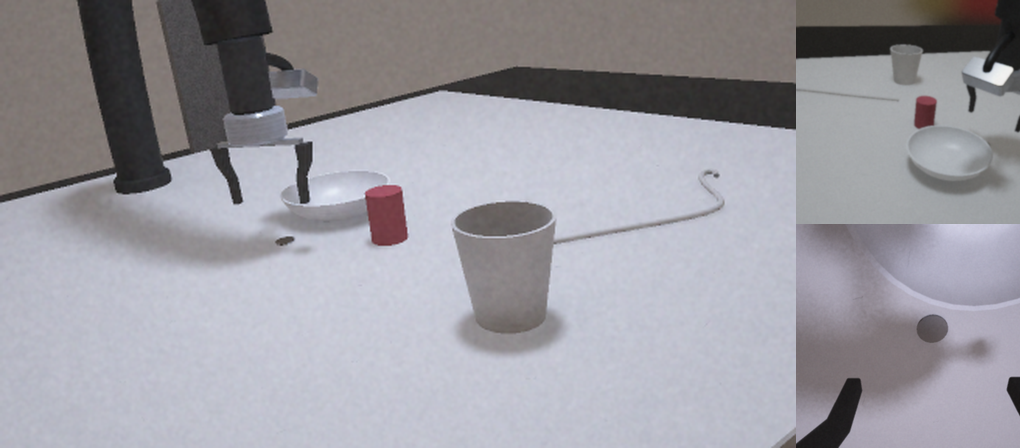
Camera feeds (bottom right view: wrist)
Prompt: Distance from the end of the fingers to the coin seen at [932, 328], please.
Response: 0.051 m.

